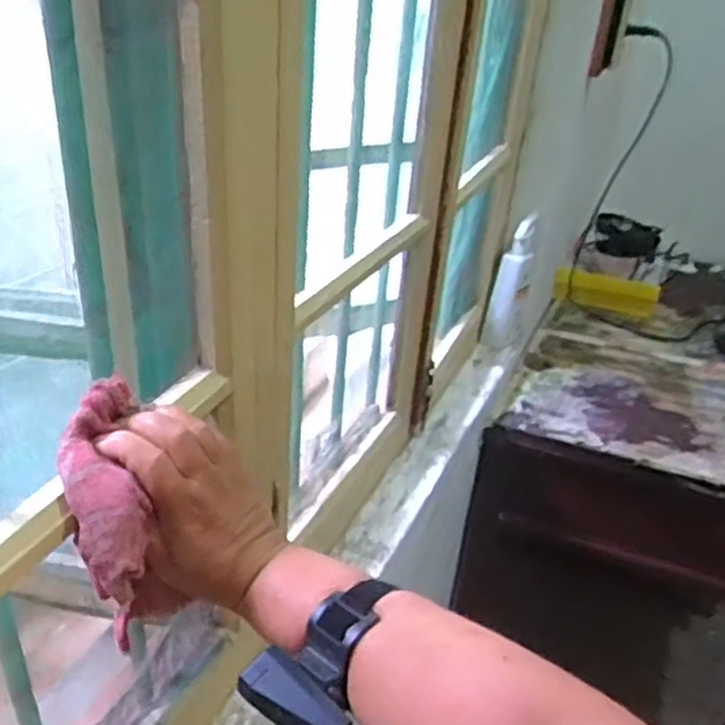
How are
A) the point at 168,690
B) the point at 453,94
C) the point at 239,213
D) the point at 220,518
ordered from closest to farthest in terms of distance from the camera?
the point at 220,518, the point at 239,213, the point at 168,690, the point at 453,94

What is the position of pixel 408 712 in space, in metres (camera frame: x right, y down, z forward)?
(0.024, 0.190, 0.388)

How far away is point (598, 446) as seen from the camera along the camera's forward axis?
1.37 meters

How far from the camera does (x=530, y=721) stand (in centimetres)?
35.9

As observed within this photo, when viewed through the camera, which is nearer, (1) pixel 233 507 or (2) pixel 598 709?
(2) pixel 598 709

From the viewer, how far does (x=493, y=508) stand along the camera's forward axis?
151.3 cm

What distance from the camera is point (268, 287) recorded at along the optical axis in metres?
0.64

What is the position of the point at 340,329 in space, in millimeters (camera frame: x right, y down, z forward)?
(-33, -33, 969)

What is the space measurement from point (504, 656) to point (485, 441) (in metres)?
1.04

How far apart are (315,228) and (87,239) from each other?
0.48 m

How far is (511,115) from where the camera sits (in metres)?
1.52

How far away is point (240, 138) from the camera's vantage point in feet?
1.78

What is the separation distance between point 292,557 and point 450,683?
0.14m

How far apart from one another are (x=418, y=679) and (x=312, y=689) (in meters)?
0.07

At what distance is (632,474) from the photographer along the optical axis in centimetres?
133.2

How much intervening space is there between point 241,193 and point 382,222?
0.51 m

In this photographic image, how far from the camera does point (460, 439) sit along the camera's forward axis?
1269 mm

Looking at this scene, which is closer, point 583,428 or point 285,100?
point 285,100

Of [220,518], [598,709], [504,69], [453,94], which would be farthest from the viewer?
[504,69]

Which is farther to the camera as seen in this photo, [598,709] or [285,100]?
[285,100]

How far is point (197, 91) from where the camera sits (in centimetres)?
50.6

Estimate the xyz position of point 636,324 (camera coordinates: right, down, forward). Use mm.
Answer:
(599, -65, 1812)

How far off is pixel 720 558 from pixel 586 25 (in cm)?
100.4
